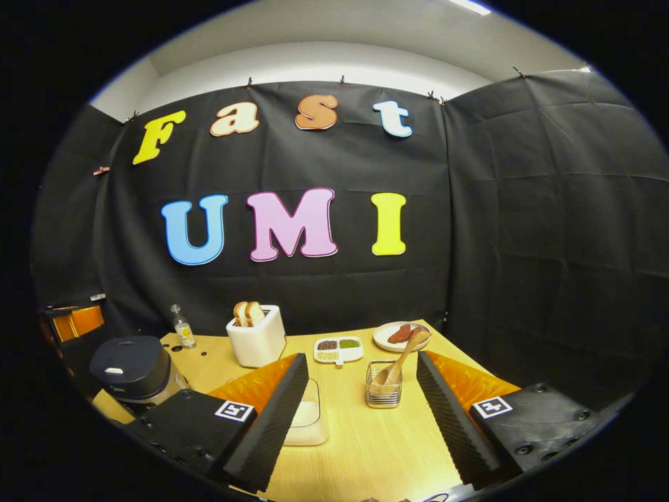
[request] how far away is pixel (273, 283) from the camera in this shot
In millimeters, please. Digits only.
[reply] 887
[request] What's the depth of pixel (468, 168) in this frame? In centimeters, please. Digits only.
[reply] 97.1
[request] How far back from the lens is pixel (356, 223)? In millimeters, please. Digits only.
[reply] 959
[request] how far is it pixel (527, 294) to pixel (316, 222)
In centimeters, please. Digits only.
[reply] 98.5
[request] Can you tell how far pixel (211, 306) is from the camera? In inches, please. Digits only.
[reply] 32.9
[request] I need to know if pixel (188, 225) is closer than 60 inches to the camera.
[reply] Yes
